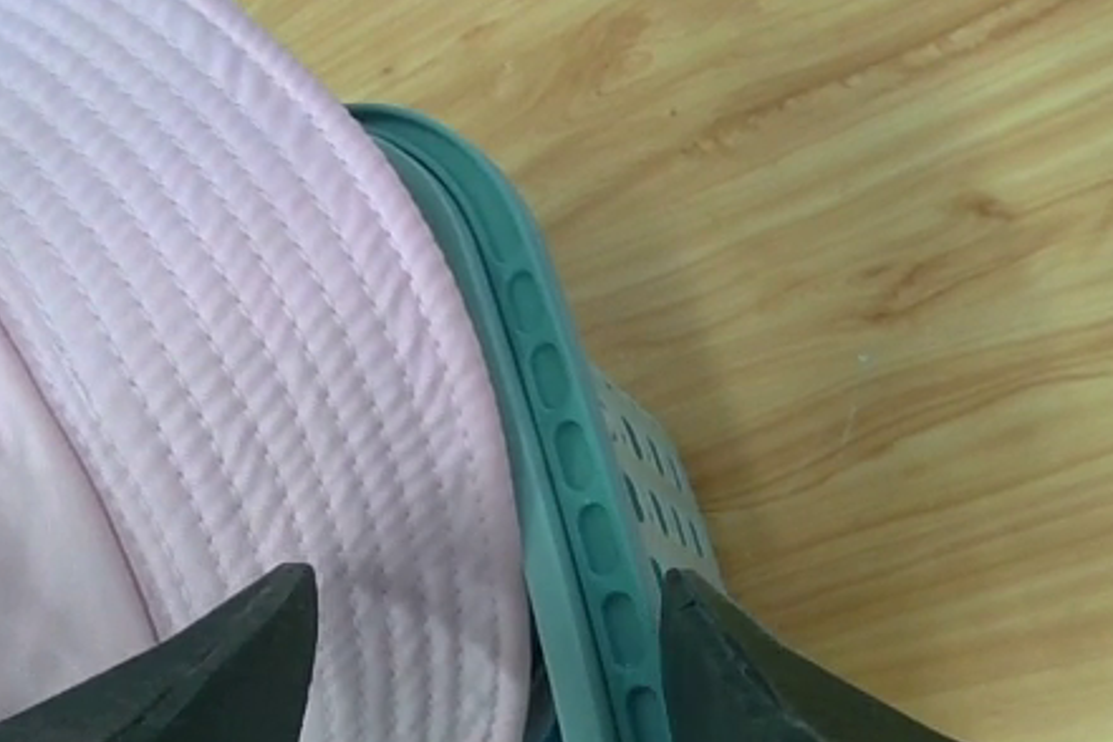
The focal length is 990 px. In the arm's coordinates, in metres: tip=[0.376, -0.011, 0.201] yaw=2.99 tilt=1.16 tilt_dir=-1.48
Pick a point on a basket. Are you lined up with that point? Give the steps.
Basket: at (612, 516)
Going straight down, the gripper lands at: (523, 601)
Error right in the picture ≈ 0.014 m
Error up in the picture ≈ 0.014 m
Picture right, in the arm's axes = (cos(yaw), sin(yaw)) = (cos(2.99), sin(2.99)) = (-0.989, 0.151)
Picture up, in the arm's axes = (-sin(yaw), cos(yaw)) = (-0.151, -0.989)
Move = error right · picture right + error up · picture up = 0.014 · (-0.989, 0.151) + 0.014 · (-0.151, -0.989) = (-0.016, -0.012) m
New position = tip + move = (0.376, -0.011) + (-0.016, -0.012) = (0.360, -0.023) m
Distance to move = √((-0.016)² + (-0.012)²) = 0.02000 m
Lined up (within 0.02 m)? 0.02000 ≥ 0.02, so no
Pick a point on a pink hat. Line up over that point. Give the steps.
Pink hat: at (99, 331)
Going straight down, the gripper lands at: (523, 601)
Error right in the picture ≈ -0.059 m
Error up in the picture ≈ 0.044 m
Picture right, in the arm's axes = (cos(yaw), sin(yaw)) = (cos(2.99), sin(2.99)) = (-0.989, 0.151)
Picture up, in the arm's axes = (-sin(yaw), cos(yaw)) = (-0.151, -0.989)
Move = error right · picture right + error up · picture up = -0.059 · (-0.989, 0.151) + 0.044 · (-0.151, -0.989) = (0.052, -0.052) m
New position = tip + move = (0.376, -0.011) + (0.052, -0.052) = (0.428, -0.063) m
Distance to move = √(0.052² + (-0.052)²) = 0.074 m
Lined up before the move (within 0.02 m)? 0.074 ≥ 0.02, so no
